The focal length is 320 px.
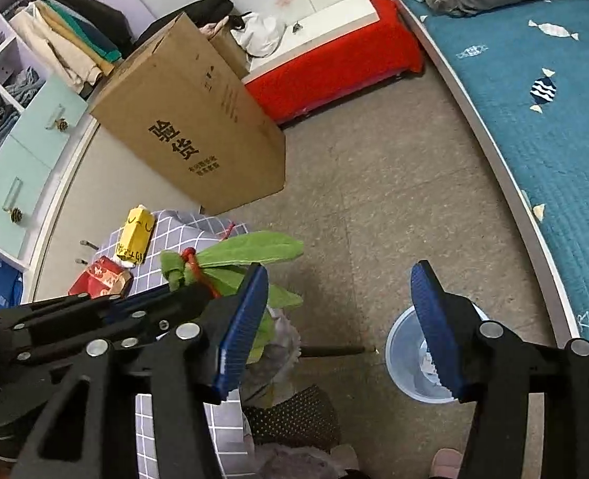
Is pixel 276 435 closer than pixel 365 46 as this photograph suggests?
Yes

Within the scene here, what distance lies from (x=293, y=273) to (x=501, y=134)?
34.42 inches

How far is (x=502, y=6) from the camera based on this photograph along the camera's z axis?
26.60 inches

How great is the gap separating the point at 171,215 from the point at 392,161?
932 millimetres

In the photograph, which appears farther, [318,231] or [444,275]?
[318,231]

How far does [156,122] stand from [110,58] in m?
0.425

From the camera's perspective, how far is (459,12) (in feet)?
2.405

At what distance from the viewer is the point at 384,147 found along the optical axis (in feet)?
4.122

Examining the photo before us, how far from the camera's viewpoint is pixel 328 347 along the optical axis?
0.820 m

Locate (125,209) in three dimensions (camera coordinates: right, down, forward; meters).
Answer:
(-0.683, -0.094, 1.173)

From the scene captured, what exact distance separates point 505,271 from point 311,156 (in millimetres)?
972

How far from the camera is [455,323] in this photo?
0.264ft

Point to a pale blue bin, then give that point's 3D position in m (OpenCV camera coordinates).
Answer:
(408, 337), at (0.278, 0.259, 0.762)

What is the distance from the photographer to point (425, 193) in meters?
1.072

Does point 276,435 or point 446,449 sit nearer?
point 276,435

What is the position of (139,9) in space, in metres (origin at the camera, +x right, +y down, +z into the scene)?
(-0.850, -1.099, 1.196)

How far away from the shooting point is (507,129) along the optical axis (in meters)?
0.555

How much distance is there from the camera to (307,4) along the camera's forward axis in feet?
4.267
